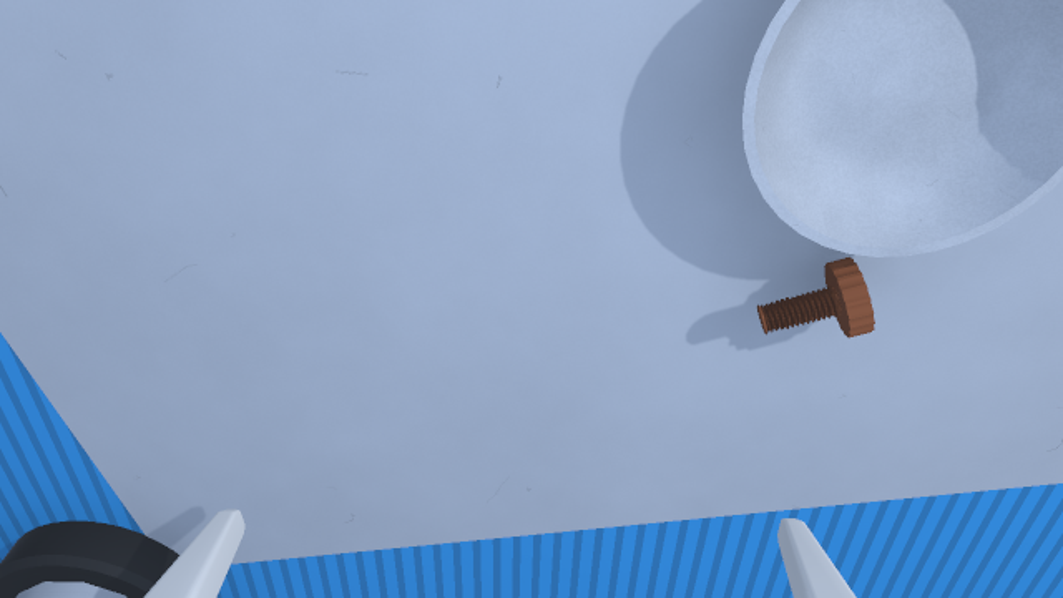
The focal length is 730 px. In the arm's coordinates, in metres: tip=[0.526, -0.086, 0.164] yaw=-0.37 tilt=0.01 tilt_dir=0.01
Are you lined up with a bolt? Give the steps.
Bolt: pixel (826, 303)
Going straight down, the gripper lands at: (529, 207)
Gap right in the picture ≈ 0.091 m
Gap up in the picture ≈ -0.026 m
Picture right, in the arm's axes = (cos(yaw), sin(yaw)) = (cos(-0.37), sin(-0.37)) = (0.932, -0.362)
Picture up, in the arm's axes = (-sin(yaw), cos(yaw)) = (0.362, 0.932)
Move = gap right × picture right + gap up × picture up = 0.091 × (0.932, -0.362) + (-0.026) × (0.362, 0.932) = (0.075, -0.057) m
Target = tip + move = (0.526, -0.086) + (0.075, -0.057) = (0.601, -0.143) m
Length of the move = √(0.075² + (-0.057)²) = 0.094 m
Lined up (within 0.02 m)? 0.094 ≥ 0.02, so no
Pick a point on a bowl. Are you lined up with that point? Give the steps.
Bowl: pixel (906, 118)
Going straight down, the gripper lands at: (529, 207)
Gap right in the picture ≈ 0.105 m
Gap up in the picture ≈ 0.028 m
Picture right, in the arm's axes = (cos(yaw), sin(yaw)) = (cos(-0.37), sin(-0.37)) = (0.932, -0.362)
Picture up, in the arm's axes = (-sin(yaw), cos(yaw)) = (0.362, 0.932)
Move = gap right × picture right + gap up × picture up = 0.105 × (0.932, -0.362) + 0.028 × (0.362, 0.932) = (0.108, -0.012) m
Target = tip + move = (0.526, -0.086) + (0.108, -0.012) = (0.634, -0.098) m
Length of the move = √(0.108² + (-0.012)²) = 0.109 m
Lined up (within 0.02 m)? 0.109 ≥ 0.02, so no
